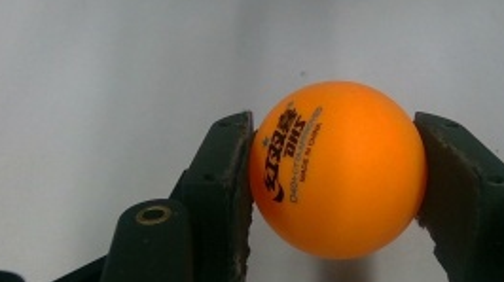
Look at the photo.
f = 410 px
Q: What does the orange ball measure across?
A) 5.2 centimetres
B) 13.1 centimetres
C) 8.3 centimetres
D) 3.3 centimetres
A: D
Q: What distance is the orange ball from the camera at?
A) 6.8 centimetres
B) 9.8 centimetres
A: A
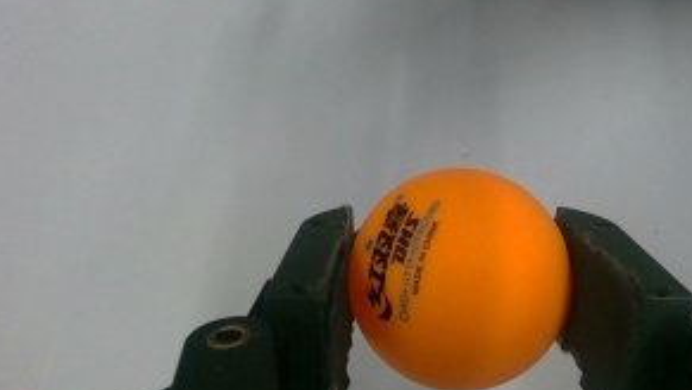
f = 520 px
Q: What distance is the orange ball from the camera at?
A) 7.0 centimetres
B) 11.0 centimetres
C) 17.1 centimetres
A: A
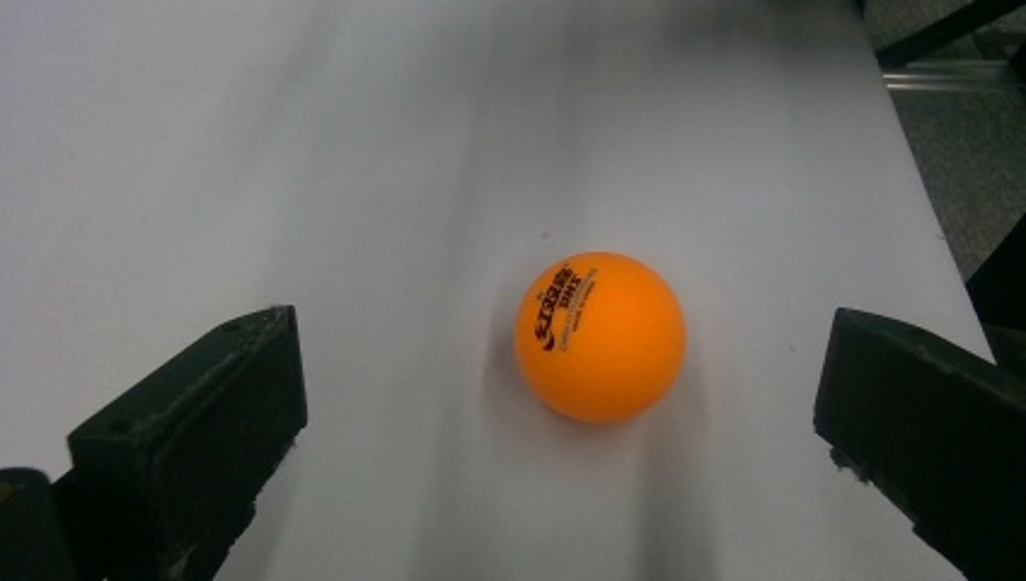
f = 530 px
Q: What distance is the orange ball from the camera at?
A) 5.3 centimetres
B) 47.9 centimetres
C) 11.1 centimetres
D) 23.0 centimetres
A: C
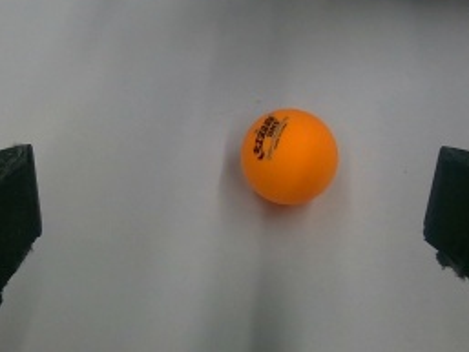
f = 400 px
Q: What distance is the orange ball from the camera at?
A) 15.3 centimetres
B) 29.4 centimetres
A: A
